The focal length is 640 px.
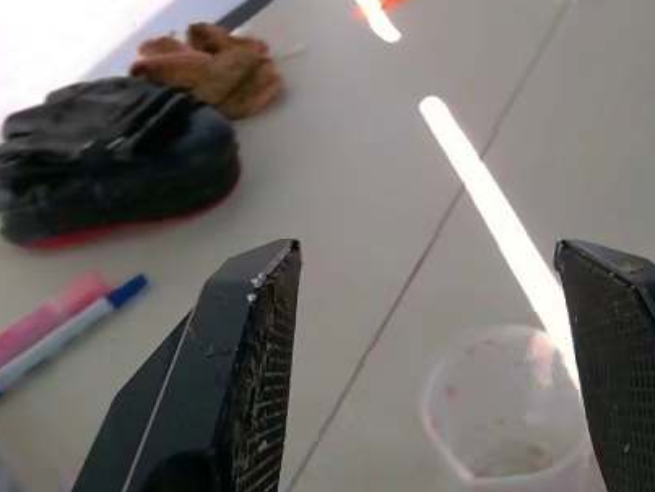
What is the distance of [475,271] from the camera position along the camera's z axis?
43.8 centimetres

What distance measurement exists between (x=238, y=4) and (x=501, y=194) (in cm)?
71.8

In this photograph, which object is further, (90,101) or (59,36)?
(59,36)

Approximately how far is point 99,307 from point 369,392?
21.6 cm

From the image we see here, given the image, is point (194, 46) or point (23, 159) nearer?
point (23, 159)

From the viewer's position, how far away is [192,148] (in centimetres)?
53.6

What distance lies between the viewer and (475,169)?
1.696 feet

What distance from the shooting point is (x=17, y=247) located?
57.9cm

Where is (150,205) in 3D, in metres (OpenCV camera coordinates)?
(-0.143, -0.033, 0.528)

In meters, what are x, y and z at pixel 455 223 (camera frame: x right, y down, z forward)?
(0.097, -0.017, 0.478)

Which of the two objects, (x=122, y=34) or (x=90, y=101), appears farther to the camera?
(x=122, y=34)

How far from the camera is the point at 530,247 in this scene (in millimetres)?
443

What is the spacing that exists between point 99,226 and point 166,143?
0.09 m

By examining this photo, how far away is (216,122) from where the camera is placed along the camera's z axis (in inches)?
22.01

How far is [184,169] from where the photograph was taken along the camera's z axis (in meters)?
0.53

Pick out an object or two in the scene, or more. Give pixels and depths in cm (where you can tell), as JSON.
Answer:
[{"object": "blue-and-pink marker pen", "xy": [60, 335], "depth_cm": 46.6}, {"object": "clear cup", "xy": [511, 437]}]

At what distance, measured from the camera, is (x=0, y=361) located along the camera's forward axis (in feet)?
1.50

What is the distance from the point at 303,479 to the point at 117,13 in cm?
73.1
